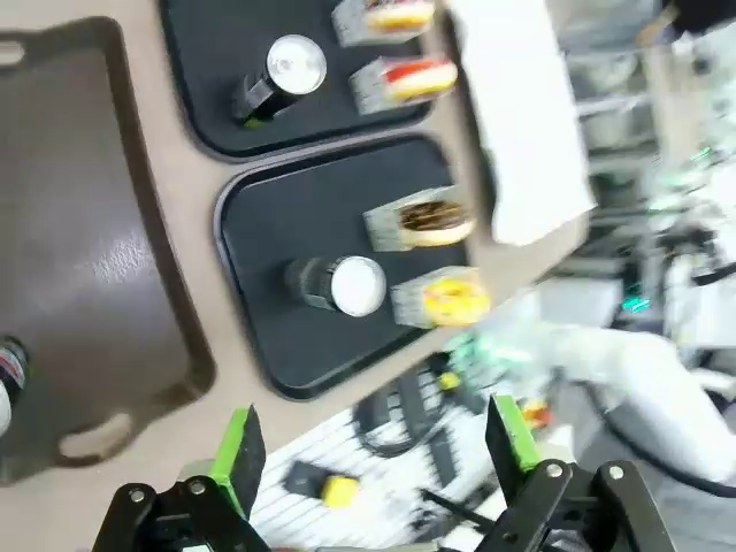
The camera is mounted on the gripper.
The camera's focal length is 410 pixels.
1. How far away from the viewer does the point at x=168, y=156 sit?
35.4 cm
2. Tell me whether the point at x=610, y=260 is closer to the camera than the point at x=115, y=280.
no
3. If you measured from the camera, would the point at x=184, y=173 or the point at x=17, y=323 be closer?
the point at x=17, y=323
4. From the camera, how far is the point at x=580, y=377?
84.1 cm
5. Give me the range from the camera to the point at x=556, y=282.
240.4 cm
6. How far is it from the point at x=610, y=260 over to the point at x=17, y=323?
277.0 cm
